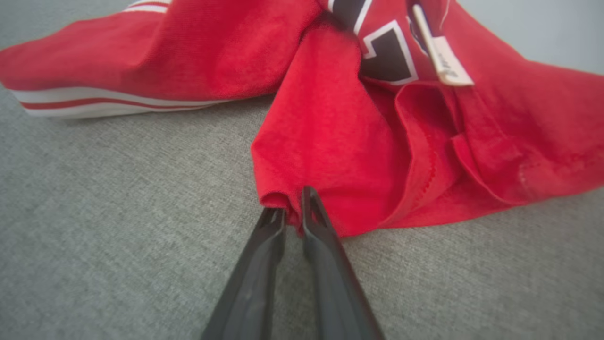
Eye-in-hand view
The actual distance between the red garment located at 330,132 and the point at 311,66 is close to 3.2 centimeters.
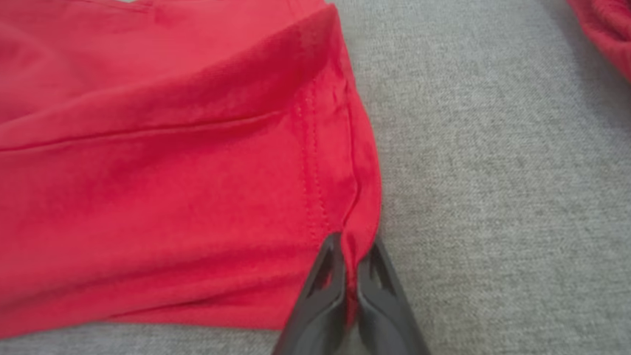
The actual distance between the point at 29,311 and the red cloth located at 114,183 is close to 4.6 centimeters.
